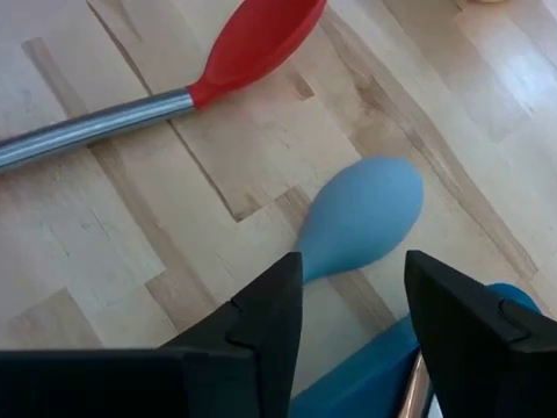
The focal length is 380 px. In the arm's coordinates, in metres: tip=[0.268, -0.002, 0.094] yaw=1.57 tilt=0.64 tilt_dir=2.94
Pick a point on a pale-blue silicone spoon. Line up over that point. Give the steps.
Pale-blue silicone spoon: at (367, 204)
Spot straight below the gripper: (314, 291)
Offset right in the image: about 0.029 m
Offset up in the image: about 0.050 m
Image right, in the arm's axes = (cos(yaw), sin(yaw)) = (cos(1.57), sin(1.57)) = (0.001, 1.000)
Image up, in the arm's axes = (-sin(yaw), cos(yaw)) = (-1.000, 0.001)
Move = offset right * image right + offset up * image up = 0.029 * (0.001, 1.000) + 0.050 * (-1.000, 0.001) = (-0.050, 0.029) m
Target = tip + move = (0.268, -0.002) + (-0.050, 0.029) = (0.218, 0.027) m
Length of the move = sqrt((-0.050)^2 + 0.029^2) = 0.058 m
Lined up to begin with (within 0.02 m)? 0.058 >= 0.02, so no
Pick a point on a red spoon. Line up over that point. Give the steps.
Red spoon: at (269, 27)
Spot straight below the gripper: (314, 291)
Offset right in the image: about -0.033 m
Offset up in the image: about 0.142 m
Image right, in the arm's axes = (cos(yaw), sin(yaw)) = (cos(1.57), sin(1.57)) = (0.001, 1.000)
Image up, in the arm's axes = (-sin(yaw), cos(yaw)) = (-1.000, 0.001)
Move = offset right * image right + offset up * image up = -0.033 * (0.001, 1.000) + 0.142 * (-1.000, 0.001) = (-0.142, -0.033) m
Target = tip + move = (0.268, -0.002) + (-0.142, -0.033) = (0.126, -0.035) m
Length of the move = sqrt((-0.142)^2 + (-0.033)^2) = 0.146 m
Lined up to begin with (within 0.02 m)? 0.146 >= 0.02, so no
